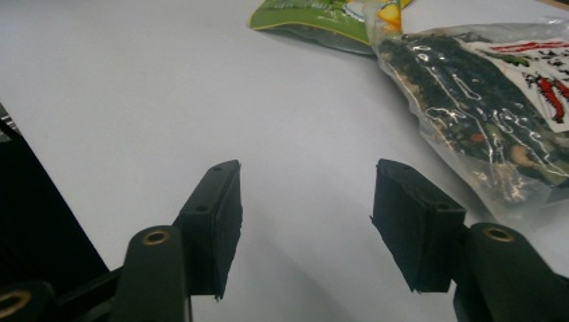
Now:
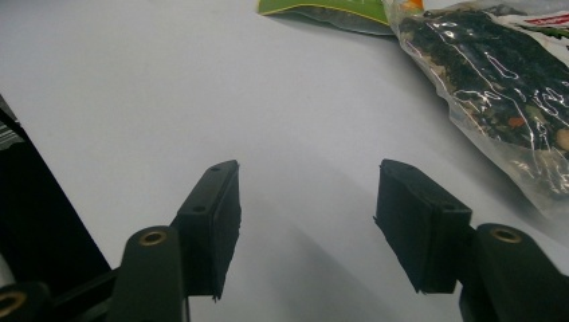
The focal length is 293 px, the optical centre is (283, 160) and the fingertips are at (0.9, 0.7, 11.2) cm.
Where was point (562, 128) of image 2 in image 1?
[516, 144]
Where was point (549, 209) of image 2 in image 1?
[502, 215]
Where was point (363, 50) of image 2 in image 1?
[346, 67]
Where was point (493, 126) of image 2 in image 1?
[458, 141]
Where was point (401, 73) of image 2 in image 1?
[380, 89]
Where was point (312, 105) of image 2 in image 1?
[299, 116]
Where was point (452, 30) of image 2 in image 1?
[426, 53]
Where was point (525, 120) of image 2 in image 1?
[485, 136]
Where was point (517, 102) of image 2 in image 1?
[479, 120]
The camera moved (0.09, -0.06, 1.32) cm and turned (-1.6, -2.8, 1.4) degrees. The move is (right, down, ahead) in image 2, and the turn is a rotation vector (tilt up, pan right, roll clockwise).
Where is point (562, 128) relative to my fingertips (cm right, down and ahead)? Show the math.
In image 1: (516, 144)
Lens distortion: small
With the camera's turn undone = (516, 144) rotated by (1.6, 2.8, -1.4) degrees = (540, 129)
Disparity in x = 540 - 562 = -22 px
Pixels from centre = 540 - 283 = 257 px
Depth = (focal length · move right - pixels from centre · move ahead) / disparity = (293 · 0.09 - 257 · 1.32) / (-22) = (26.37 - 339.24) / (-22) = -312.87 / (-22) = 14.2 cm
Right of the camera ≈ 13.7 cm
Down from the camera ≈ -1.6 cm
From the fingertips = (right, down, depth) - fingertips = (13.7, -1.6, 14.2) - (0.9, 0.7, 11.2) = (12.8, -2.3, 3.0) cm
Between the fingers? no
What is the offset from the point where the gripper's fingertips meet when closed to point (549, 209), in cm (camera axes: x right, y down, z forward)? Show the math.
In image 1: (502, 215)
Lens distortion: small
With the camera's turn undone = (502, 215) rotated by (1.6, 2.8, -1.4) degrees = (525, 203)
Disparity in x = 525 - 549 = -24 px
Pixels from centre = 525 - 283 = 242 px
Depth = (focal length · move right - pixels from centre · move ahead) / disparity = (293 · 0.09 - 242 · 1.32) / (-24) = (26.37 - 319.44) / (-24) = -293.07 / (-24) = 12.2 cm
Right of the camera = (x - centre x) · depth / focal length = (549 - 283) · 12.2 / 293 = 11.1 cm
Down from the camera = (y - centre y) · depth / focal length = (209 - 160) · 12.2 / 293 = 2.0 cm
From the fingertips = (right, down, depth) - fingertips = (11.1, 2.0, 12.2) - (0.9, 0.7, 11.2) = (10.2, 1.3, 1.0) cm
Between the fingers? no
